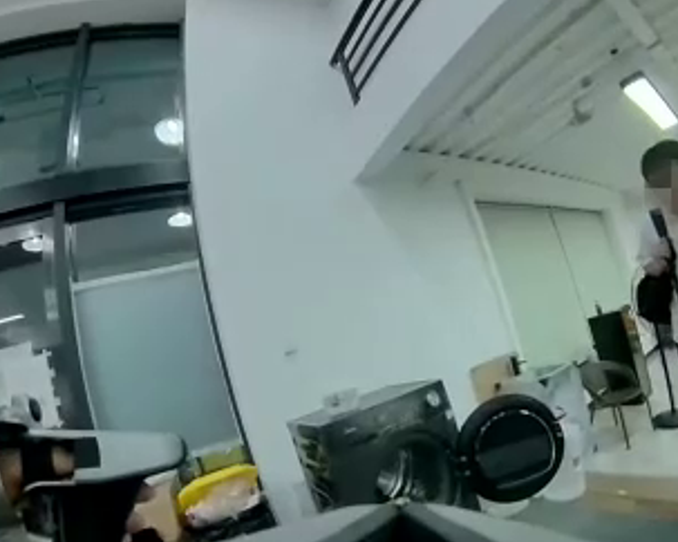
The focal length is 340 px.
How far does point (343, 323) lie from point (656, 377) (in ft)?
11.975

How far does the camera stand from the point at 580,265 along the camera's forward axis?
3.823 metres

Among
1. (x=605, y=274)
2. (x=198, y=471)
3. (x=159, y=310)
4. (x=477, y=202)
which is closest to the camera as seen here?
(x=198, y=471)

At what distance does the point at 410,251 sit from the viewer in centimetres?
258.7

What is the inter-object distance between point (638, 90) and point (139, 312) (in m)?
3.655

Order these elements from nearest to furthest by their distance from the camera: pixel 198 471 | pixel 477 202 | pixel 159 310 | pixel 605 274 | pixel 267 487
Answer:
pixel 267 487 → pixel 198 471 → pixel 159 310 → pixel 477 202 → pixel 605 274

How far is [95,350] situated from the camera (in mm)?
1940

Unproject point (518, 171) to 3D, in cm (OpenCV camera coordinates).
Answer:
(198.7, -120.9, 351.0)

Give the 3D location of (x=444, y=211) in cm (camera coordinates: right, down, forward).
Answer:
(91.3, -54.6, 290.3)

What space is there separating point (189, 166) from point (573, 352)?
4.116m

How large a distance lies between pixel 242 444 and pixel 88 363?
3.698 feet

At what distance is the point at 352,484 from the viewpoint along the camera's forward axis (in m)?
1.022

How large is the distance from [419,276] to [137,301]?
2.006 m

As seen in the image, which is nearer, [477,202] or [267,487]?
[267,487]

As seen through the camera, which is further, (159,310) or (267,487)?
(159,310)

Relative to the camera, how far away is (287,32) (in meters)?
2.916

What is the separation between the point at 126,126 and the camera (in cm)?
262.0

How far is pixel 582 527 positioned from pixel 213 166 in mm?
2943

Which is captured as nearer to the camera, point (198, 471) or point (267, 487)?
point (267, 487)

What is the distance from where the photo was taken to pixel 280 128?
252.5 cm

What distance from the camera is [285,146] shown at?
249.1 centimetres

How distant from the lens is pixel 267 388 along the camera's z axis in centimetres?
188.4

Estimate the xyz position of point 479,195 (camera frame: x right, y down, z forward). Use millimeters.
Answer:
(1397, -800, 3238)
